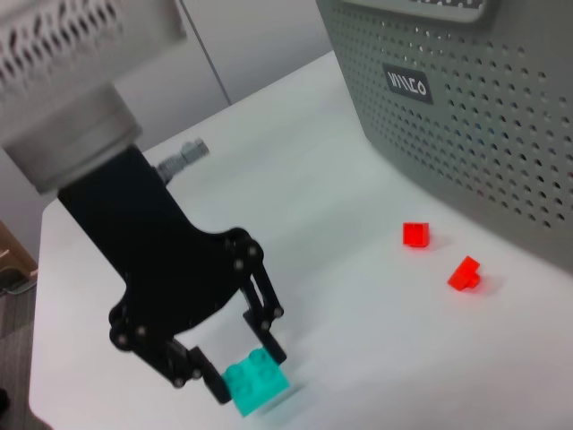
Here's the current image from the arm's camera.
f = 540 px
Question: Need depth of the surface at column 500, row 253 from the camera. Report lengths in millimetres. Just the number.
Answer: 352

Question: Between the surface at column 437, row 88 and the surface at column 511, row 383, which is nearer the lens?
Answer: surface at column 511, row 383

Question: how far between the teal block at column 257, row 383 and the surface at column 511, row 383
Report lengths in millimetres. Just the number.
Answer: 136

